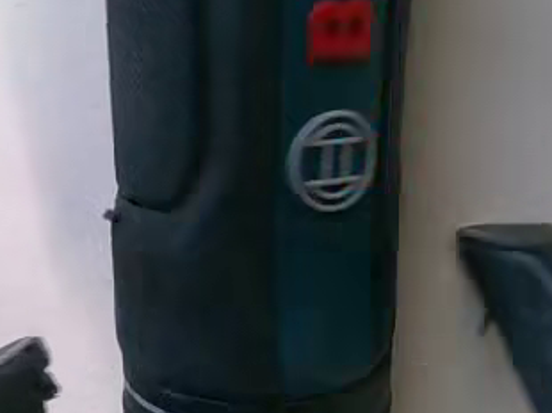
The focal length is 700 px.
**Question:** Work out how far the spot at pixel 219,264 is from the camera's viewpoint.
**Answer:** ~9.2 centimeters.

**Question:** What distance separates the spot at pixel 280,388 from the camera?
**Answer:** ~9.6 centimeters.

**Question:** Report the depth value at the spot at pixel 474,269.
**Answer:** ~10.4 centimeters.

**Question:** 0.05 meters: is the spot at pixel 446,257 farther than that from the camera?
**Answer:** Yes.

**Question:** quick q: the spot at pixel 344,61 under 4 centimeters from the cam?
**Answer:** No.

